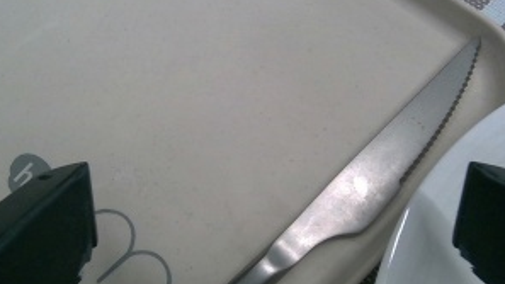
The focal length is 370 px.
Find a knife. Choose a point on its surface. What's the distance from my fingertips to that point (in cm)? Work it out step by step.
Where the fingertips would meet: at (268, 174), depth ≈ 11.2 cm
Knife: at (356, 196), depth ≈ 13.9 cm
Forward = object depth − fingertip depth = 13.9 − 11.2 = 2.7 cm
Right of the fingertips ≈ 3.5 cm
Down from the fingertips ≈ 1.0 cm
Straight-line distance = √(forward² + right² + down²) = √(2.7² + 3.5² + 1.0²) = 4.5 cm
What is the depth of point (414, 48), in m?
0.161
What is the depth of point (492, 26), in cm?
15.1
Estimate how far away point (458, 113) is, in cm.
14.8
